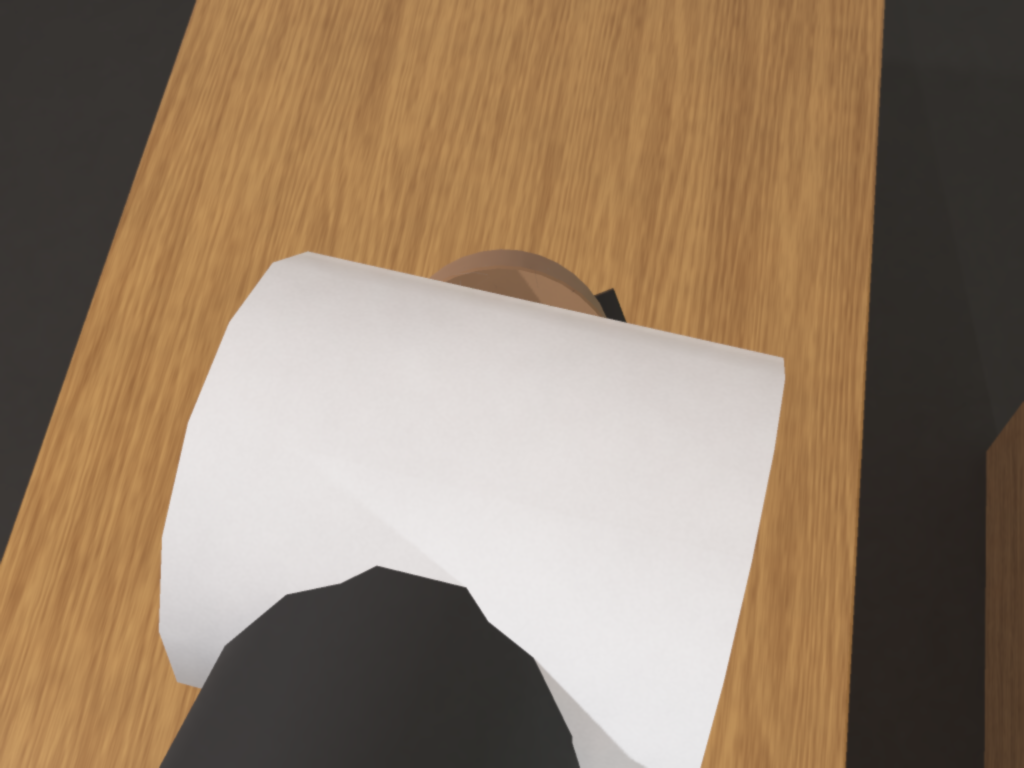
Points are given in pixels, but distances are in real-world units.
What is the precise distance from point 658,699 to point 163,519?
0.699m

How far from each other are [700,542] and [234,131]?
0.859m

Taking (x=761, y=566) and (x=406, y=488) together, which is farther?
(x=761, y=566)

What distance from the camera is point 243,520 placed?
0.792 ft

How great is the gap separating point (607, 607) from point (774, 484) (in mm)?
672

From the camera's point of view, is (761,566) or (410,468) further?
(761,566)

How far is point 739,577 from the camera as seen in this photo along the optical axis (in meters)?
0.229

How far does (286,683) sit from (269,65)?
889 millimetres

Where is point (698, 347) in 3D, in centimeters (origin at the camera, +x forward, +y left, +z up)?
(26.8, -3.7, 0.7)

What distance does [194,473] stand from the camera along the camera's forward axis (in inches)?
9.56

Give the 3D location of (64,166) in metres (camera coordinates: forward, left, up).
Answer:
(2.050, 0.685, 0.333)

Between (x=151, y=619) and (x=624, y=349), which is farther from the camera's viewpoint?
(x=151, y=619)

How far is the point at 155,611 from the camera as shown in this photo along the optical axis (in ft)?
2.806

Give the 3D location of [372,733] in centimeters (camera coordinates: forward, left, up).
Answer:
(22.1, 2.3, -5.8)

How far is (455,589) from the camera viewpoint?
0.235 meters

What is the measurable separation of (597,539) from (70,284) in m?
1.852

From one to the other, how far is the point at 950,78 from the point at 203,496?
6.726 feet

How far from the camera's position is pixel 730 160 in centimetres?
100.2

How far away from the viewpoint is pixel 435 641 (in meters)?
0.230

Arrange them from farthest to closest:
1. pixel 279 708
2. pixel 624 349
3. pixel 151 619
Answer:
1. pixel 151 619
2. pixel 624 349
3. pixel 279 708

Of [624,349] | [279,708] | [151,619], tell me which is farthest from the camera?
[151,619]

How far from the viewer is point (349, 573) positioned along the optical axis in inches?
9.39

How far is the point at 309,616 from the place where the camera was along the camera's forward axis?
23.7cm
